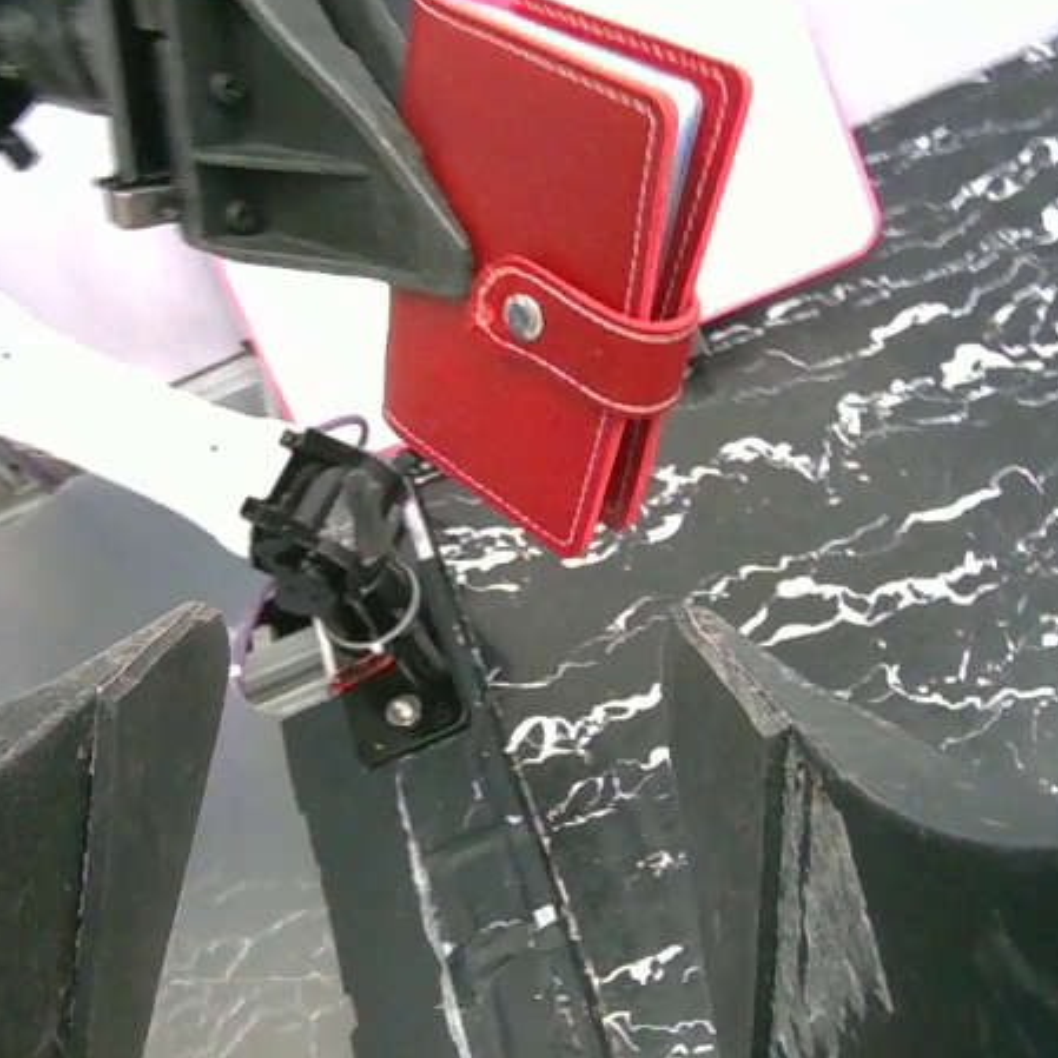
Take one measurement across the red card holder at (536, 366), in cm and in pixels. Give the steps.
Actual size ≈ 10.3 cm
Edge pixels: (478, 493), (586, 15)
Size in pixels = √((586 − 478)² + (493 − 15)²) = 490 px
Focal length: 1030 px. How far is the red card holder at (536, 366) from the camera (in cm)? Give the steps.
Depth = focal length × actual size ÷ size in pixels = 1030 × 10.3 ÷ 490 = 21.7 cm
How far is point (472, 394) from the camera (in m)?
0.229
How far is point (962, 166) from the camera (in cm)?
73.8
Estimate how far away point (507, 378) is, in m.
0.218
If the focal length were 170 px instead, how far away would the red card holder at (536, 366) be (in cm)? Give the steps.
Depth = focal length × actual size ÷ size in pixels = 170 × 10.3 ÷ 490 = 3.6 cm
